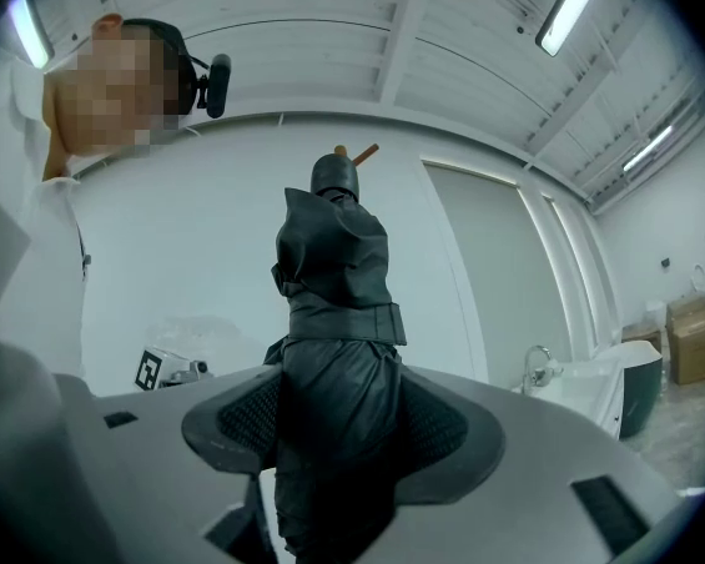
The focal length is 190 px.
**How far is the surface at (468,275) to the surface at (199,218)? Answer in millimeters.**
Around 1565 millimeters, point to point.

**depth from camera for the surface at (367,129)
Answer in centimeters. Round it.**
115 centimeters from the camera.

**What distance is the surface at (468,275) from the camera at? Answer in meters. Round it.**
1.12 meters or so.

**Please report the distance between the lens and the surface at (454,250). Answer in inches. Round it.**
Around 37 inches.

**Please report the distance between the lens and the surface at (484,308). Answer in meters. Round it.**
That's 1.08 meters.

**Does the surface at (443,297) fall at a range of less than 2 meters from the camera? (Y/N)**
Y

